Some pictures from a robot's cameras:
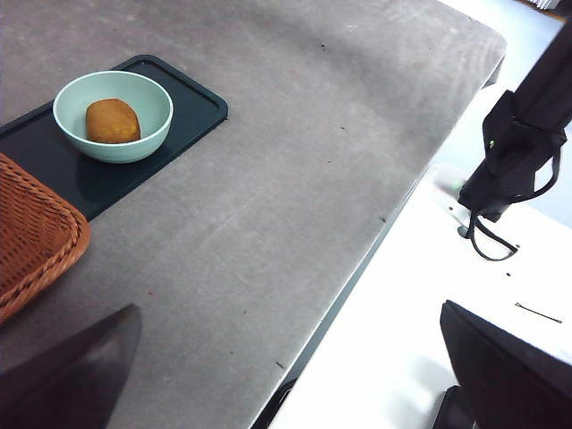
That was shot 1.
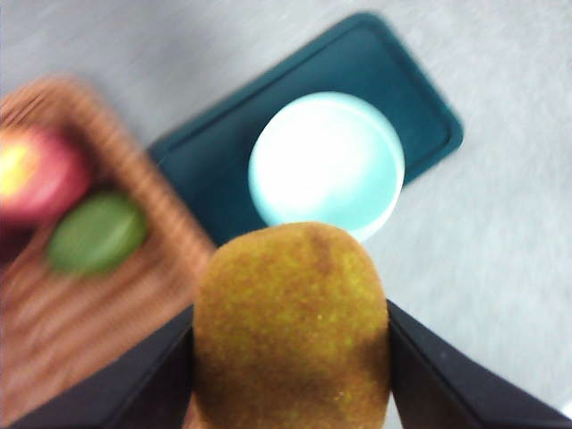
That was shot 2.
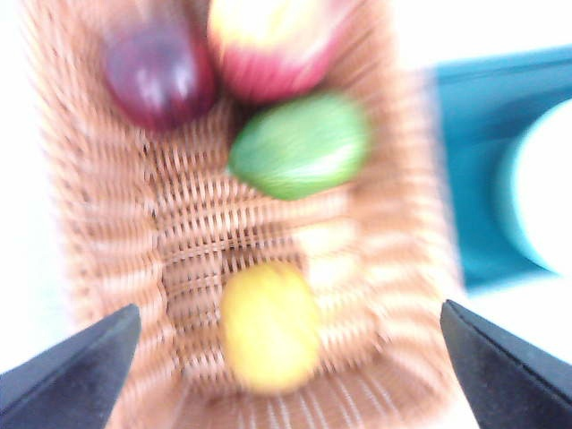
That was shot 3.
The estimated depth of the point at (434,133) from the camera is 11.3 inches.
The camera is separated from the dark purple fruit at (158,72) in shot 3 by 8.2 inches.
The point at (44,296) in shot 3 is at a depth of 10.3 inches.
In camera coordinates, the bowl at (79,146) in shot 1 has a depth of 17.0 inches.
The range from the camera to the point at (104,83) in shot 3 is 9.3 inches.
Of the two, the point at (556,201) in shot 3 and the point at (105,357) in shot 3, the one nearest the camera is the point at (105,357) in shot 3.
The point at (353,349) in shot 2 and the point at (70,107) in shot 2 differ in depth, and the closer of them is the point at (353,349) in shot 2.
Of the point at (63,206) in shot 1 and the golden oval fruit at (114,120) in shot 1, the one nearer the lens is the point at (63,206) in shot 1.
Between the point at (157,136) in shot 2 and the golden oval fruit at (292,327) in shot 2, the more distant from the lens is the point at (157,136) in shot 2.
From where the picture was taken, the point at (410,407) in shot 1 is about 14.9 inches away.
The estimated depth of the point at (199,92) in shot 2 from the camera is 15.2 inches.
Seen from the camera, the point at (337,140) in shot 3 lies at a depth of 8.6 inches.
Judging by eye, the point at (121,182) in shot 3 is 9.4 inches from the camera.
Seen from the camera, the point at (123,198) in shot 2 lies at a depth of 12.7 inches.
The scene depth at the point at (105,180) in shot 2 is 13.2 inches.
